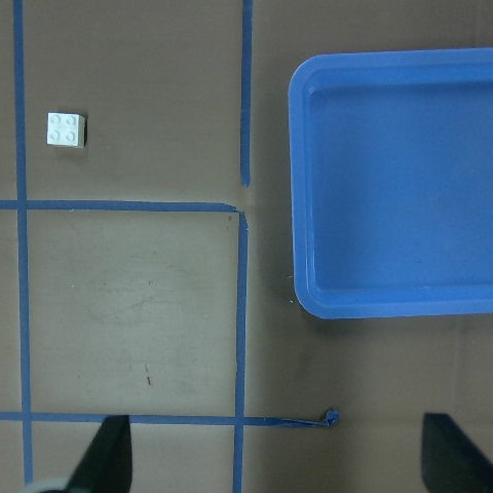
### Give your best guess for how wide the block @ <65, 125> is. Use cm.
3.6

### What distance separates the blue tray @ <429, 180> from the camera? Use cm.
50.8

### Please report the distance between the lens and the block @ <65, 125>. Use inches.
19.4

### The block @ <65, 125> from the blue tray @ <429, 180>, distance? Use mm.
389

